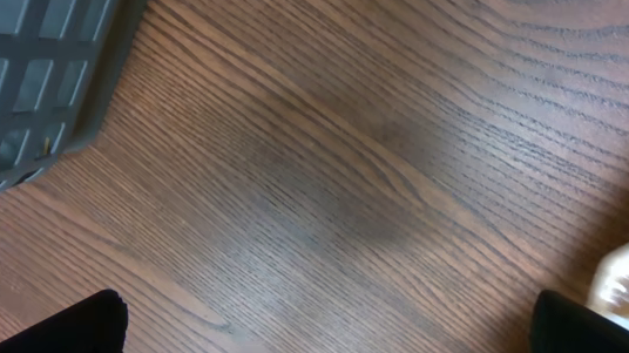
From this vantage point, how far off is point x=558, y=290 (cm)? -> 21.9 centimetres
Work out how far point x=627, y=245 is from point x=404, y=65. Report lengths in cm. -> 16.0 centimetres
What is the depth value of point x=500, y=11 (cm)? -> 19.9 centimetres
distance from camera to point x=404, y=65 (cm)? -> 21.4 centimetres
